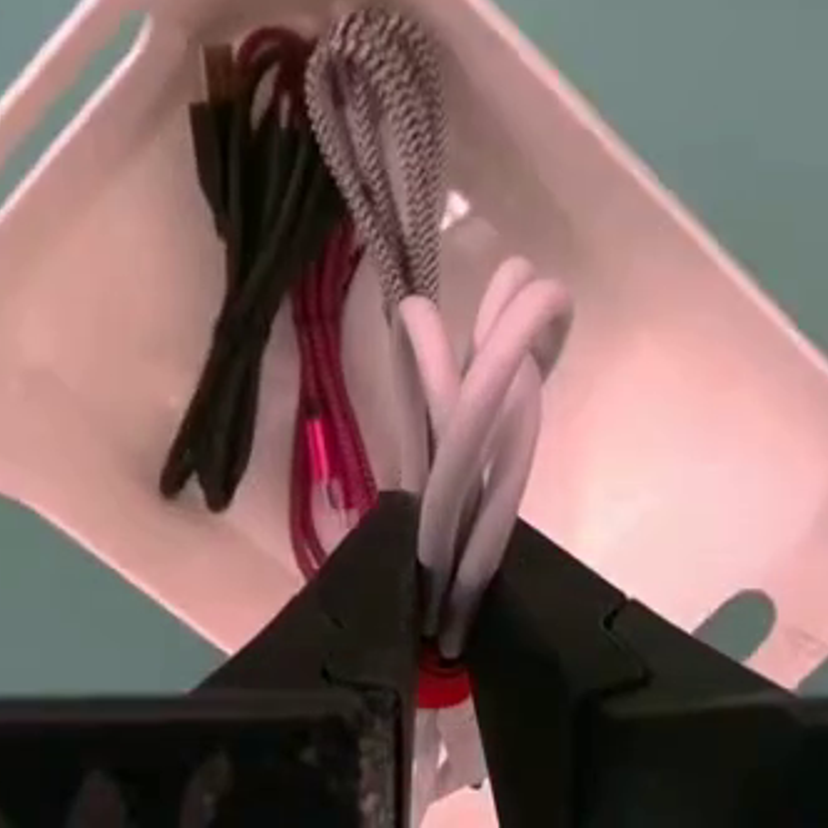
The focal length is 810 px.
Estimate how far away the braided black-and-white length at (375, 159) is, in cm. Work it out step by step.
Actual size ≈ 2.7 cm
Edges: (330, 165), (446, 150)
Size in the image = √((446 − 330)² + (165 − 150)²) = 117 px
Distance from the camera = focal length × actual size / size in the image = 810 × 2.7 / 117 = 18.7 cm
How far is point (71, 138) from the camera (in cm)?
19.3
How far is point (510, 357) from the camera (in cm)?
9.3
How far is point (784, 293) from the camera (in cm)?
30.3
